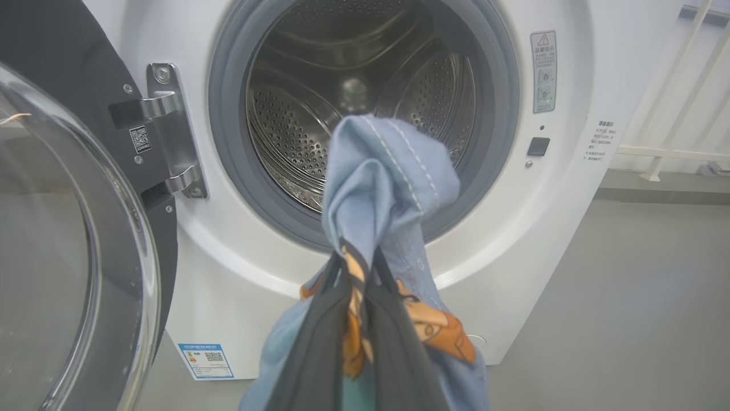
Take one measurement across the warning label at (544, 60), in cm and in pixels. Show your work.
Actual size ≈ 8.0 cm
Edge pixels: (543, 32), (546, 111)
Apparent size = √((546 − 543)² + (111 − 32)²) = 79 px
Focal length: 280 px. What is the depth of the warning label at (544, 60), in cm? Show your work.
Distance from the camera = focal length × actual size / apparent size = 280 × 8.0 / 79 = 28.4 cm
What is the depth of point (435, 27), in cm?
27.9
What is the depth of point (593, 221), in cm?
104.5
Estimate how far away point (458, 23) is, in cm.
25.7
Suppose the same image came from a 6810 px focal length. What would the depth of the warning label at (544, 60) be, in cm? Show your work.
Distance from the camera = focal length × actual size / apparent size = 6810 × 8.0 / 79 = 689.6 cm
